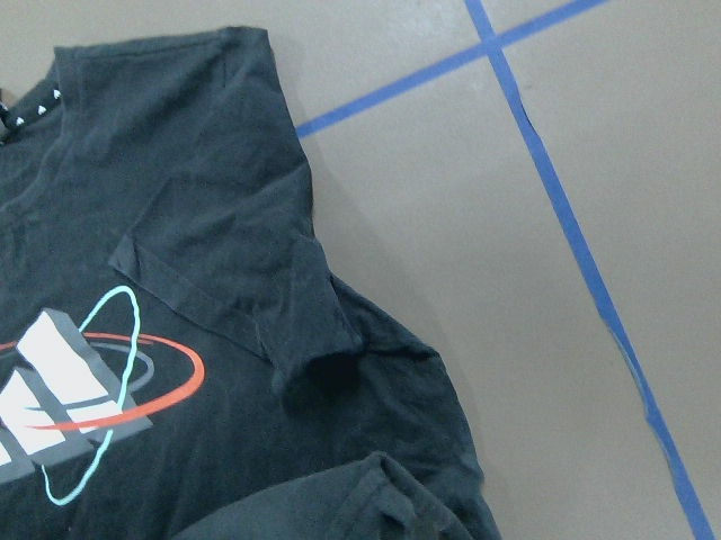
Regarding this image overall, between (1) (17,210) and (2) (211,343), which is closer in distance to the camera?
(2) (211,343)

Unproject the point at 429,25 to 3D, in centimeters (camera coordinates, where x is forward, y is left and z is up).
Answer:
(36.5, -4.7, 17.1)

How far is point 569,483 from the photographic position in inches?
12.25

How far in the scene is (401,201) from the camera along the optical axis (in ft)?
1.164

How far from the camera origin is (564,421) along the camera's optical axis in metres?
0.316

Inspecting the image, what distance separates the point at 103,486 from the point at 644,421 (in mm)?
362

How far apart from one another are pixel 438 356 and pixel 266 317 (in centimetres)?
12.0

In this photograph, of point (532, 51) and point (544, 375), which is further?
point (532, 51)

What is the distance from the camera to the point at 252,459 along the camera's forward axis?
1.142ft

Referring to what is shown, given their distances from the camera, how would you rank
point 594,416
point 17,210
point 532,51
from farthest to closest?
point 17,210 > point 532,51 > point 594,416

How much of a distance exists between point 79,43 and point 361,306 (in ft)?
1.066

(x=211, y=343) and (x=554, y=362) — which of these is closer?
(x=554, y=362)

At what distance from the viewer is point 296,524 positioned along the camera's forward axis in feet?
0.889

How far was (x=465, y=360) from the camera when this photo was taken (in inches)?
13.12

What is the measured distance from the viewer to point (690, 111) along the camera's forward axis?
0.322m

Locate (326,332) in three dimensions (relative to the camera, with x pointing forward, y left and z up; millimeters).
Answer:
(350, 24, -43)

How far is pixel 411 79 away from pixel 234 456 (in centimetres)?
28.5

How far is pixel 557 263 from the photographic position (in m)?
0.328

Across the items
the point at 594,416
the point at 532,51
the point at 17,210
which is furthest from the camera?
the point at 17,210

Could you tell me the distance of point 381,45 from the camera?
1.217 feet

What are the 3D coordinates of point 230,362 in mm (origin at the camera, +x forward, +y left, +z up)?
(362, 91, -66)

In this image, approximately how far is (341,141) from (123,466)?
0.897 feet

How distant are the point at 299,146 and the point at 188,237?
10.5cm
